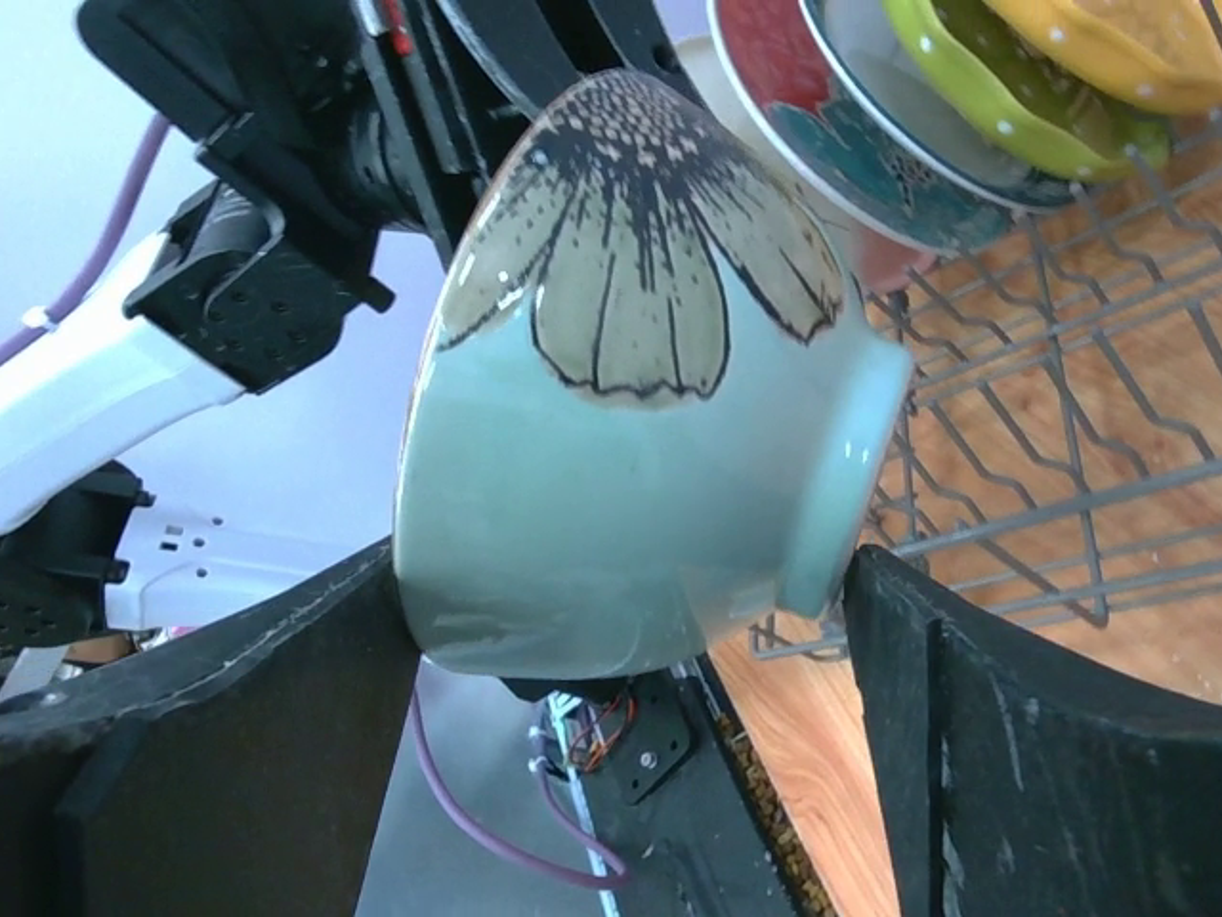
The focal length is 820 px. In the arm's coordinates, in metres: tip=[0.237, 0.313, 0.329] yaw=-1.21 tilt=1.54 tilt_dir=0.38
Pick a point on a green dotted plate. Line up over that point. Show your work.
Green dotted plate: pixel (1043, 115)
Going straight down, the gripper lands at: (1185, 842)
Error right in the picture ~ 0.080 m (as if seen from straight overhead; perspective puts the point's pixel left of the landing spot)
Error up in the picture ~ 0.265 m
Picture right, in the arm's axes = (cos(yaw), sin(yaw)) = (cos(-1.21), sin(-1.21)) = (0.353, -0.936)
Picture up, in the arm's axes = (-sin(yaw), cos(yaw)) = (0.936, 0.353)
Move = error right * picture right + error up * picture up = 0.080 * (0.353, -0.936) + 0.265 * (0.936, 0.353) = (0.276, 0.019) m
New position = tip + move = (0.237, 0.313) + (0.276, 0.019) = (0.513, 0.332) m
Length of the move = sqrt(0.276**2 + 0.019**2) = 0.277 m
Already lined up (within 0.02 m)? 0.277 >= 0.02, so no
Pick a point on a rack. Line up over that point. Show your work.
Rack: pixel (1184, 434)
Going straight down, the gripper lands at: (1185, 842)
Error right in the picture ~ 0.063 m
Error up in the picture ~ 0.173 m
Picture right, in the arm's axes = (cos(yaw), sin(yaw)) = (cos(-1.21), sin(-1.21)) = (0.353, -0.936)
Picture up, in the arm's axes = (-sin(yaw), cos(yaw)) = (0.936, 0.353)
Move = error right * picture right + error up * picture up = 0.063 * (0.353, -0.936) + 0.173 * (0.936, 0.353) = (0.184, 0.002) m
New position = tip + move = (0.237, 0.313) + (0.184, 0.002) = (0.421, 0.315) m
Length of the move = sqrt(0.184**2 + 0.002**2) = 0.184 m
Already lined up (within 0.02 m)? 0.184 >= 0.02, so no
